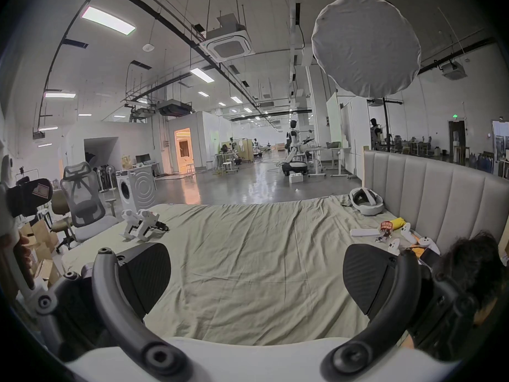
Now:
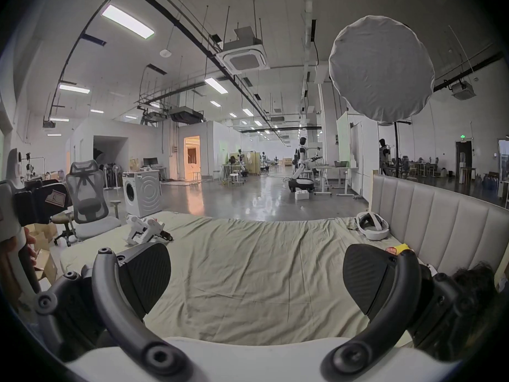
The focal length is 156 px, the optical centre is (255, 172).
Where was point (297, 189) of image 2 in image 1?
[291, 172]
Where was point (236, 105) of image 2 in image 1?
[224, 93]
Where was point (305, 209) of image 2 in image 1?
[300, 191]
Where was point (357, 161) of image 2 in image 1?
[349, 141]
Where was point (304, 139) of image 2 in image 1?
[294, 122]
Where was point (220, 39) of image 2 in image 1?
[203, 28]
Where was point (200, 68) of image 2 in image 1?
[185, 59]
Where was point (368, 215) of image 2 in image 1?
[361, 191]
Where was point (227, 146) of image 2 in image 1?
[218, 135]
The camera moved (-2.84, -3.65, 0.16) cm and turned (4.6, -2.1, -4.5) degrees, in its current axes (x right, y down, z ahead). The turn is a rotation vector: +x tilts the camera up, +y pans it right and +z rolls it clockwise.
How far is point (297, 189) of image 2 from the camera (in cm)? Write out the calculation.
Same point in image 1: (291, 172)
Lens distortion: small
Corrected for the turn = (291, 172) rotated by (-4.6, 2.1, 4.5) degrees = (297, 188)
Disparity in y = 188 − 189 = -1 px, too small to triangulate
Estimated depth ≈ 403.3 cm
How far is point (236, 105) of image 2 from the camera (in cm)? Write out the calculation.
Same point in image 1: (224, 93)
Lens distortion: too large to triangulate
Estimated depth ≈ 766.1 cm
